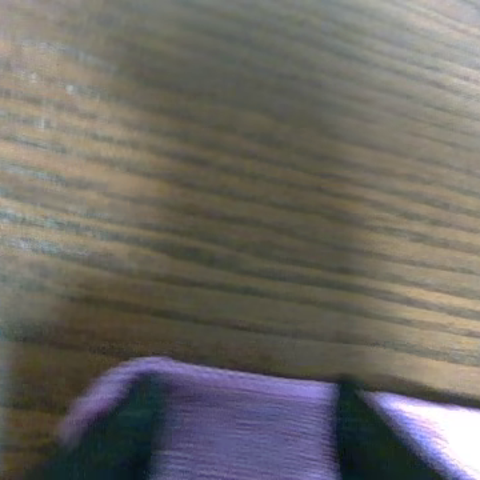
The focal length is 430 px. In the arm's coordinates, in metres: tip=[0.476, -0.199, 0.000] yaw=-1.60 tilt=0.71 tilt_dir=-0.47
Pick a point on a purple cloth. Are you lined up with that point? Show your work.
Purple cloth: pixel (250, 422)
Where the gripper would land if lowered vertically: (224, 389)
Offset right in the picture: about 0.006 m
Offset up in the picture: about -0.007 m
Picture right, in the arm's axes = (cos(yaw), sin(yaw)) = (cos(-1.60), sin(-1.60)) = (-0.029, -1.000)
Picture up, in the arm's axes = (-sin(yaw), cos(yaw)) = (1.000, -0.029)
Move = offset right * picture right + offset up * picture up = 0.006 * (-0.029, -1.000) + (-0.007) * (1.000, -0.029) = (-0.007, -0.006) m
Target = tip + move = (0.476, -0.199) + (-0.007, -0.006) = (0.469, -0.205) m
Distance to move = sqrt((-0.007)^2 + (-0.006)^2) = 0.009 m
Lined up (within 0.02 m)? 0.009 < 0.02, so yes
